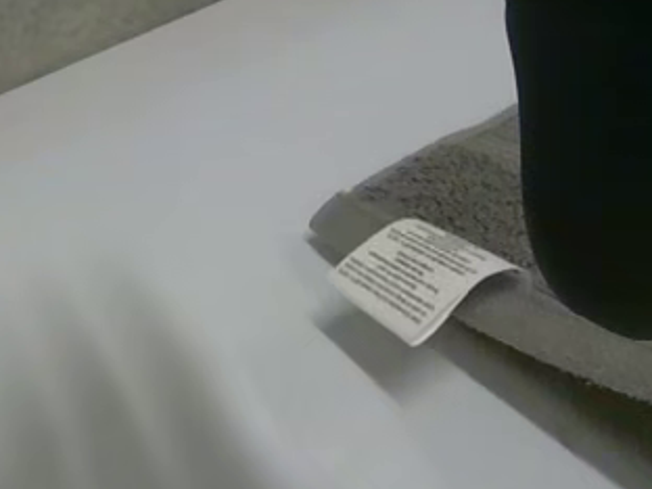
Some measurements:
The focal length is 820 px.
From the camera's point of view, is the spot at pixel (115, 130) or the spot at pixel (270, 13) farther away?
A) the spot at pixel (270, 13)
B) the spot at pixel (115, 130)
A

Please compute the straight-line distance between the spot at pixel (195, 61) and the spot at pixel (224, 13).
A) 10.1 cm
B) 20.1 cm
A

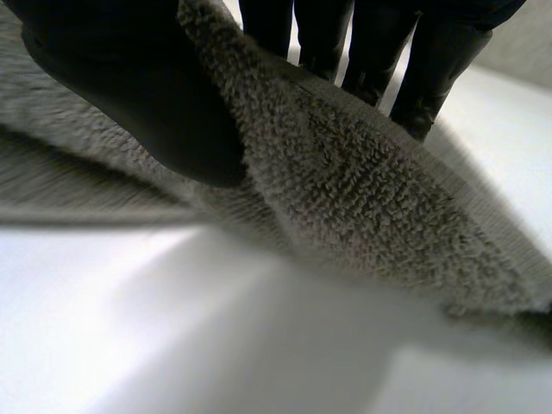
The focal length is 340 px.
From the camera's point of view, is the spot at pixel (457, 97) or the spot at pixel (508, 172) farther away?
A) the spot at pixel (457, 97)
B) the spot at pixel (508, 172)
A

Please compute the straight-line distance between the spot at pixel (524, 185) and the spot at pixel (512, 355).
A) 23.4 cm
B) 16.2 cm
B

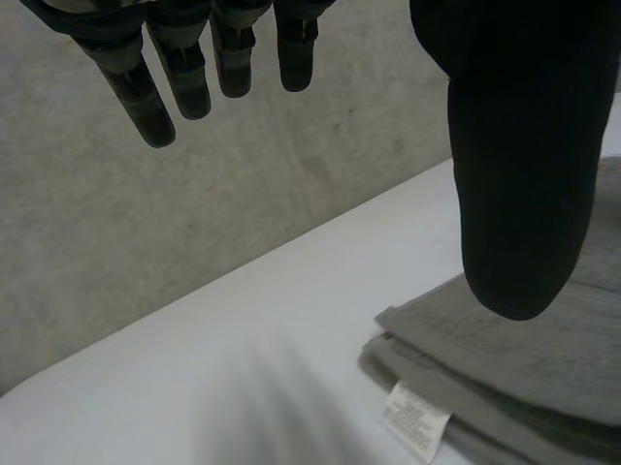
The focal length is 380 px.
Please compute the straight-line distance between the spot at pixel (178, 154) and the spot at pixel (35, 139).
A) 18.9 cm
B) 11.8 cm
A

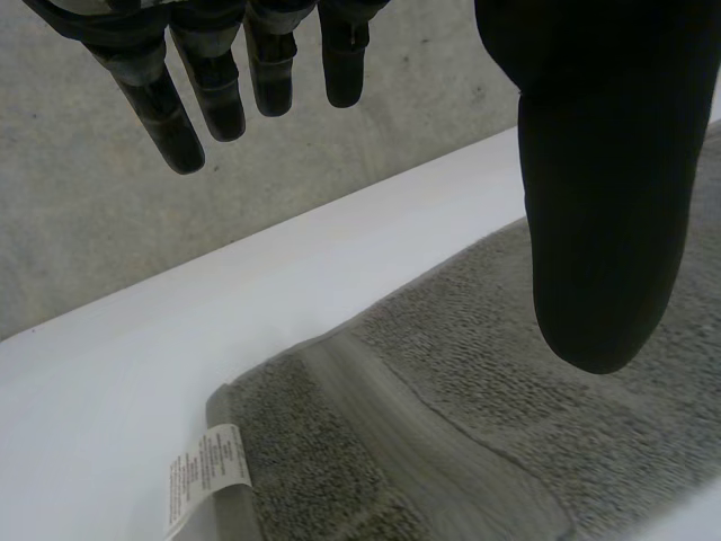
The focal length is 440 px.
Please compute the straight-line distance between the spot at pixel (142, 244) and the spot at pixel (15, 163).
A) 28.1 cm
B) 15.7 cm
B

